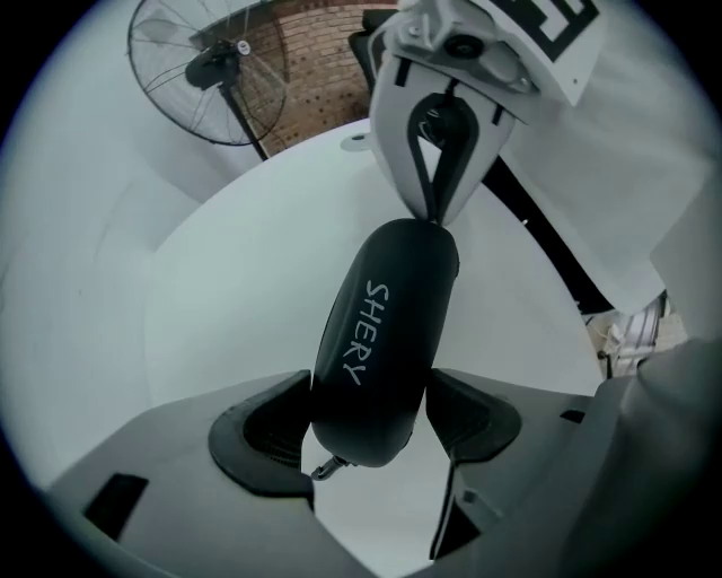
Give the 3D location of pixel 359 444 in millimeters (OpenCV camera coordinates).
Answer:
(-3, 94, 82)

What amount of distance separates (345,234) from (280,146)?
1573 millimetres

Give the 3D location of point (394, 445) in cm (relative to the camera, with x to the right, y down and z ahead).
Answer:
(1.8, 9.7, 8.2)

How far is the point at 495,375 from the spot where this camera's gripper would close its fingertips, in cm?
10.7

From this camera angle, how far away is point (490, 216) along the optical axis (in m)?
0.162

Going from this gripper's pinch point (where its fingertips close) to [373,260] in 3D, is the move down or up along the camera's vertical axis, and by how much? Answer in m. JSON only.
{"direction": "up", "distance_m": 0.071}

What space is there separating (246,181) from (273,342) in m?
0.285

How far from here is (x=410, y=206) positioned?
106 millimetres

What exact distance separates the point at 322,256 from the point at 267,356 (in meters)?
0.112

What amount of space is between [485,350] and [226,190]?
0.450 m

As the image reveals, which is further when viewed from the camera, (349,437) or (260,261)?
(260,261)

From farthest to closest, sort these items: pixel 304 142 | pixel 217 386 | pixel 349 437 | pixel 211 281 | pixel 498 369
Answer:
1. pixel 304 142
2. pixel 211 281
3. pixel 217 386
4. pixel 498 369
5. pixel 349 437

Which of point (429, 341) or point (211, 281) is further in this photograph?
point (211, 281)

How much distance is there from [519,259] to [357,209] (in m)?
0.187

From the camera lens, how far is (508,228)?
0.509 feet

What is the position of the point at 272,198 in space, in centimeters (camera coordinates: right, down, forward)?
(-13.0, -12.8, 20.9)

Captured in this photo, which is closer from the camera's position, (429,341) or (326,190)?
(429,341)

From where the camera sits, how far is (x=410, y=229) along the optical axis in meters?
0.108

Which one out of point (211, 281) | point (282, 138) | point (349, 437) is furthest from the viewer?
point (282, 138)

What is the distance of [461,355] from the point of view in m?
0.126

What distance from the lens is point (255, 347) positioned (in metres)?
0.149

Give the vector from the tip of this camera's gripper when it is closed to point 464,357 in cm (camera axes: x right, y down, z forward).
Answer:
(7.5, 0.4, 1.5)

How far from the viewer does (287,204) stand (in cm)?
20.0

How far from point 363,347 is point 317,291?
3.38 inches

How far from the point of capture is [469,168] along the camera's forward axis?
85 millimetres

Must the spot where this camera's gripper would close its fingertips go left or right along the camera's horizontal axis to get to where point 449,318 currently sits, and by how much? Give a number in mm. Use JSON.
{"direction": "right", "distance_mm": 65}

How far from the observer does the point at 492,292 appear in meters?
0.138
